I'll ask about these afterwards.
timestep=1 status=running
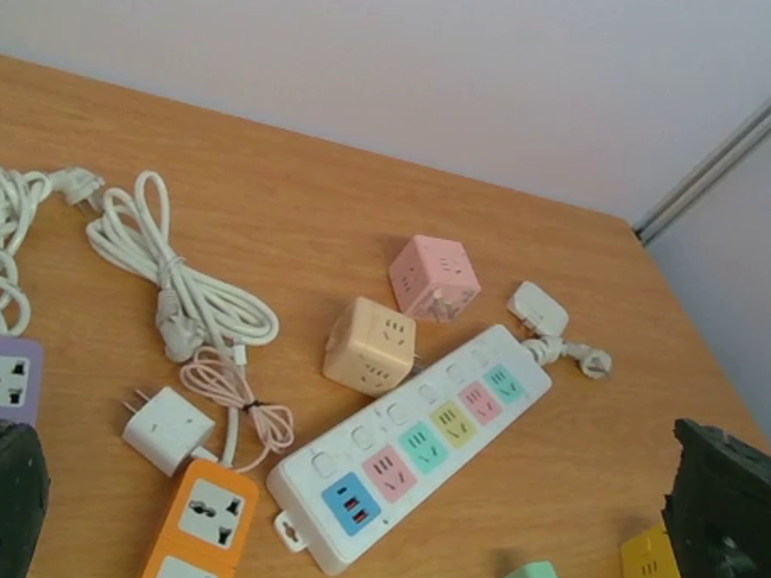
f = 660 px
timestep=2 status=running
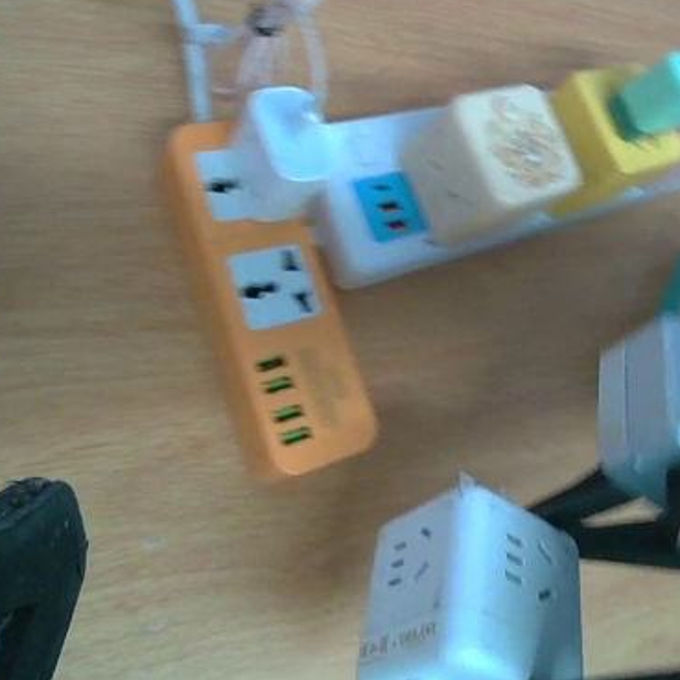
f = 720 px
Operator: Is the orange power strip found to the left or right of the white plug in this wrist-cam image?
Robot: left
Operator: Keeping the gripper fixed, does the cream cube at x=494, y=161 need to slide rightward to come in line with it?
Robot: no
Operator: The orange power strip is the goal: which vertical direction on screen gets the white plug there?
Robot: up
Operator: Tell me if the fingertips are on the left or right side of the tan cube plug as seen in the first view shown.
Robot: left
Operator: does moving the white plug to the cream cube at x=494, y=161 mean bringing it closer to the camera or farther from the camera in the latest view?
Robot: farther
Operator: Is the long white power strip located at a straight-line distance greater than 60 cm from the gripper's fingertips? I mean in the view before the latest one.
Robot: no
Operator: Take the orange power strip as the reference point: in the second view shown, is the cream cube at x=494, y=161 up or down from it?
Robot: up
